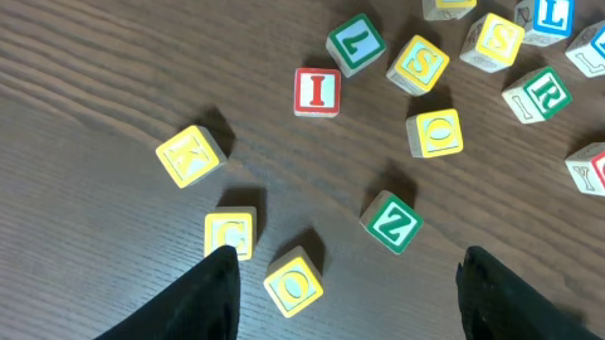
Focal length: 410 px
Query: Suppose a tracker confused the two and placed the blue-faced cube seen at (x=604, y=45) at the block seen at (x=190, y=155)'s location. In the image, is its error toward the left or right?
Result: left
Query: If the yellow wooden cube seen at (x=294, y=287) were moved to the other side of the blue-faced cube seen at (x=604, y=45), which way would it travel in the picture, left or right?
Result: right
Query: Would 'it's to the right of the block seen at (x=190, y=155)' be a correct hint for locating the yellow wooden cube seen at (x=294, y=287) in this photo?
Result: yes
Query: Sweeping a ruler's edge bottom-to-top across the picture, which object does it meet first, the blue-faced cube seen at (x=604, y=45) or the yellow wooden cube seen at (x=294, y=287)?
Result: the yellow wooden cube
